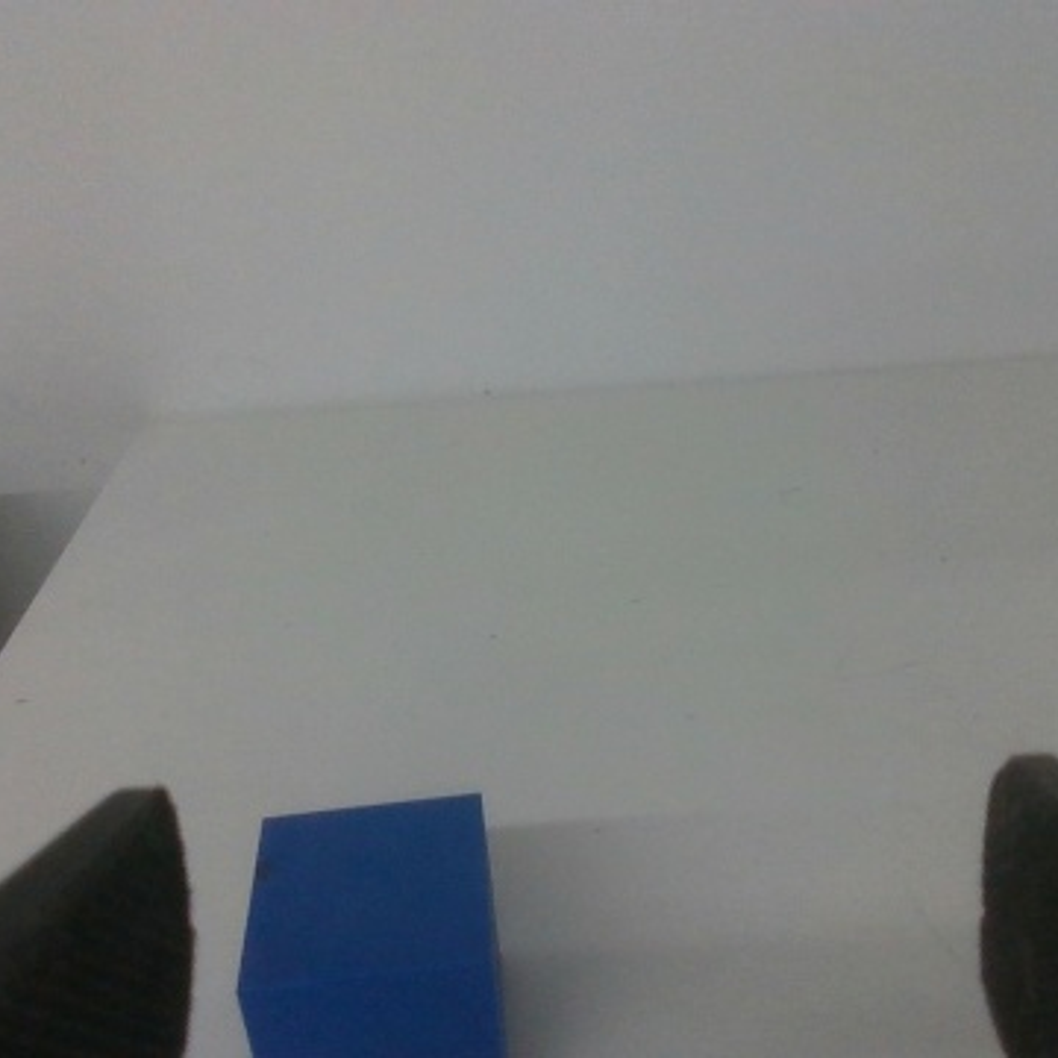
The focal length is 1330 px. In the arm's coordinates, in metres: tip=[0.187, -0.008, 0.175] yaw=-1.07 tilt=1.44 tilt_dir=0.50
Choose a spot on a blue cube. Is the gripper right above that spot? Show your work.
Blue cube: at (371, 950)
Where the gripper would land: below the image
Offset right in the image ≈ -0.046 m
Offset up in the image ≈ 0.110 m
Image right, in the arm's axes = (cos(yaw), sin(yaw)) = (cos(-1.07), sin(-1.07)) = (0.480, -0.877)
Image up, in the arm's axes = (-sin(yaw), cos(yaw)) = (0.877, 0.480)
Move = offset right * image right + offset up * image up = -0.046 * (0.480, -0.877) + 0.110 * (0.877, 0.480) = (0.074, 0.093) m
Target = tip + move = (0.187, -0.008) + (0.074, 0.093) = (0.261, 0.085) m
Length of the move = sqrt(0.074^2 + 0.093^2) = 0.119 m
Lined up (within 0.02 m)? 0.119 >= 0.02, so no
